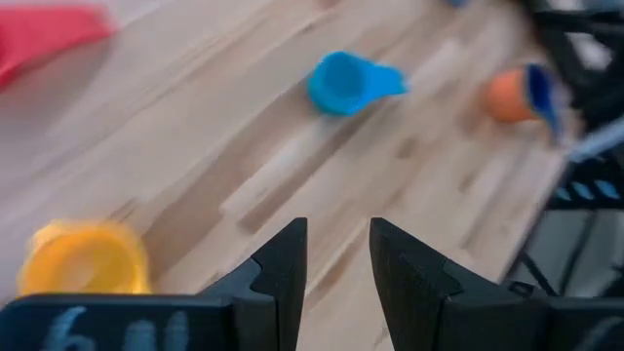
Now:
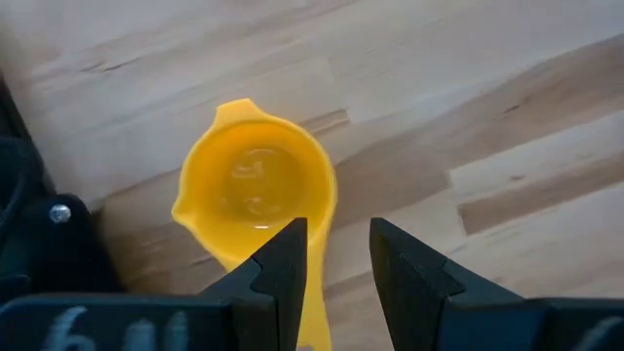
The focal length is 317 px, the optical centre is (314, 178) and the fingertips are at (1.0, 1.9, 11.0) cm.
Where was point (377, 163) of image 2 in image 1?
[171, 221]
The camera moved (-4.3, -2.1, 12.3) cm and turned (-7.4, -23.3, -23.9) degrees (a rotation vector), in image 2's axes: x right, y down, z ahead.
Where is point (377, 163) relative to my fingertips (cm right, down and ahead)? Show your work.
Match in image 1: (171, 221)
Lens distortion: small
Without the rotation = (171, 221) rotated by (7.4, 23.3, 23.9) degrees = (309, 148)
Parallax in x = 309 - 377 = -68 px
Pixels from centre = 309 - 314 = -5 px
Depth = (focal length · move right - pixels from centre · move ahead) / parallax = (317 · (-4.3) - (-5) · 12.3) / (-68) = (-1363.1 - (-61.5)) / (-68) = -1301.6 / (-68) = 19.1 cm
Right of the camera = (x - centre x) · depth / focal length = (377 - 314) · 19.1 / 317 = 3.8 cm
Down from the camera = (y - centre y) · depth / focal length = (163 - 178) · 19.1 / 317 = -0.9 cm
From the fingertips = (right, down, depth) - fingertips = (3.8, -0.9, 19.1) - (1.0, 1.9, 11.0) = (2.8, -2.8, 8.1) cm
If I closed now, would that point be between the fingertips? no
